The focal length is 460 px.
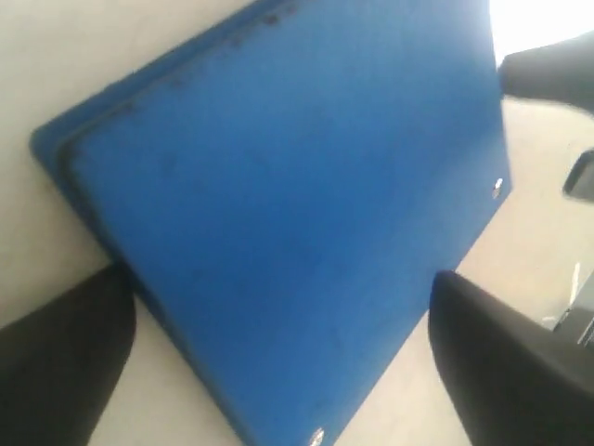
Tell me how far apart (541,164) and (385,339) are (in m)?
0.24

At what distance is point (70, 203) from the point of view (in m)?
0.11

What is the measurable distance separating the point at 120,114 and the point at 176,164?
0.63 inches

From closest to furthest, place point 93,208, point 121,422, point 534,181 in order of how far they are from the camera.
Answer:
point 93,208 < point 121,422 < point 534,181

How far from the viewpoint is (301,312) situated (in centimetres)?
14.3

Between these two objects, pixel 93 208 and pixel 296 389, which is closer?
pixel 93 208

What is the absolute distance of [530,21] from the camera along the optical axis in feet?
0.94

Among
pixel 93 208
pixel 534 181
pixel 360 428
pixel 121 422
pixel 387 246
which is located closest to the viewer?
pixel 93 208

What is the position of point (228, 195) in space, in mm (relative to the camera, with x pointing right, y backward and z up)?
(-16, -113, 2)

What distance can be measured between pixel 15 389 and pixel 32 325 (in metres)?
0.02

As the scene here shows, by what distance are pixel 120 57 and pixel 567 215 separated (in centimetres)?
44.1

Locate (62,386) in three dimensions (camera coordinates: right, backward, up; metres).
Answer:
(-0.043, -0.085, -0.034)

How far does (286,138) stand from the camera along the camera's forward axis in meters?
0.12

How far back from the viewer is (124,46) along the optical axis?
0.366ft

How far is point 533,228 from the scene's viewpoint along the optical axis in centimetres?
37.4

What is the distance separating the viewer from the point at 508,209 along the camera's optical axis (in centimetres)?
32.7

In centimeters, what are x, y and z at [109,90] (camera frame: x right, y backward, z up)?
(-4.4, -10.9, 2.6)

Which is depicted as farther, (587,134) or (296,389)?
(587,134)

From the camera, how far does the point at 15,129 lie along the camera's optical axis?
99 millimetres

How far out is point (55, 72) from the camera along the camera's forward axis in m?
0.10

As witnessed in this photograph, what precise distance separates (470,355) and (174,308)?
0.07 metres

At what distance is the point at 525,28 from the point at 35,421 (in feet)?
1.03
